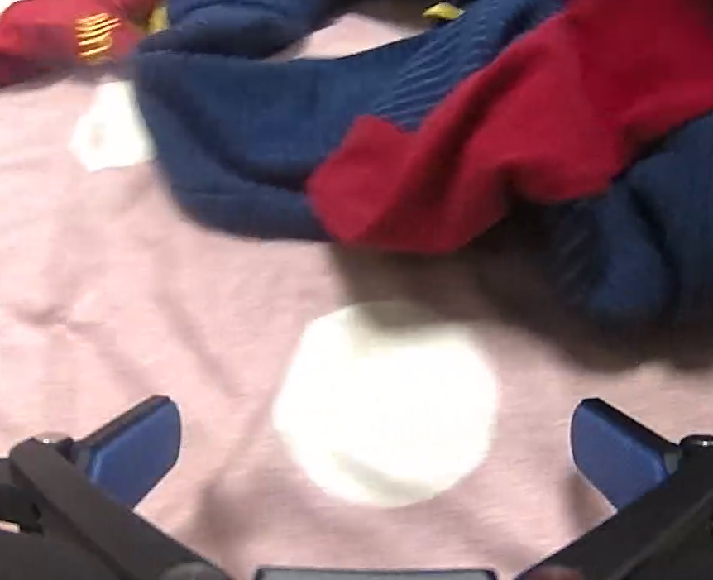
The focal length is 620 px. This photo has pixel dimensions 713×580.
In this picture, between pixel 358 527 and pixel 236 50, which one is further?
pixel 236 50

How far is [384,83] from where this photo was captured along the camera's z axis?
10.24 inches

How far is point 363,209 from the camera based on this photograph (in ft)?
0.728

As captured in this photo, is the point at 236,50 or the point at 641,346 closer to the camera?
the point at 641,346

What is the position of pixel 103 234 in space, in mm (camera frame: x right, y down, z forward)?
(-112, -23, 254)

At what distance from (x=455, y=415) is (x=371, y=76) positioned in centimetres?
15.5

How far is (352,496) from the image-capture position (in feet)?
0.612

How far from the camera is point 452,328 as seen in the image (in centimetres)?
21.7

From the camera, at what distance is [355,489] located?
0.188 m

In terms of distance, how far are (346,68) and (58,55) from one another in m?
0.171

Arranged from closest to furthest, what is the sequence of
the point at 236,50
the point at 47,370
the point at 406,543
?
1. the point at 406,543
2. the point at 47,370
3. the point at 236,50

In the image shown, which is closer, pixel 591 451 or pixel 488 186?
pixel 591 451

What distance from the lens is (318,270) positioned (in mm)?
240

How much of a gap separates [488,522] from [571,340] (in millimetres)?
73

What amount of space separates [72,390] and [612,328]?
203mm

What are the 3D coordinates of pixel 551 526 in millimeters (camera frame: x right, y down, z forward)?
(62, 77, 181)

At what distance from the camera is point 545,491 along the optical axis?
0.614ft

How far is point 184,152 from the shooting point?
24.9cm

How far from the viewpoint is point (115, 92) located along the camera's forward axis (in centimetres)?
30.2

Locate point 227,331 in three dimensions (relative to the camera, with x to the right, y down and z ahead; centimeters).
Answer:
(-4.9, 1.6, 22.8)

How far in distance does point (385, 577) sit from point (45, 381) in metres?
0.196

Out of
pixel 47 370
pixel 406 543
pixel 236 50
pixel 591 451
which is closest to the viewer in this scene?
pixel 591 451

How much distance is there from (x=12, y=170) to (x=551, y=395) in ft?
0.887
